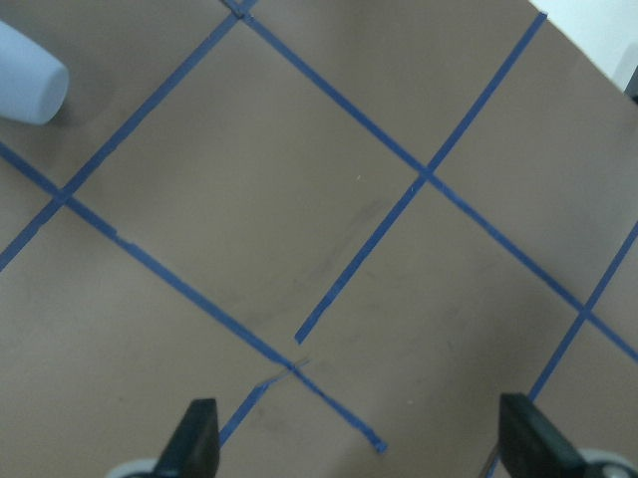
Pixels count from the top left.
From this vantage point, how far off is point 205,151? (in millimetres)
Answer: 431 millimetres from the camera.
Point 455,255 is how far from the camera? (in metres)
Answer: That's 0.48 metres.
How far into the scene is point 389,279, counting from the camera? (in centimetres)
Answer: I'd estimate 46 centimetres.
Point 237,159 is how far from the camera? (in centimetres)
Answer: Somewhere near 44 centimetres.
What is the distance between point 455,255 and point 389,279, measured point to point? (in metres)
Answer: About 0.08 metres, straight-line.
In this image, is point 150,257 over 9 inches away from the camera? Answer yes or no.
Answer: Yes
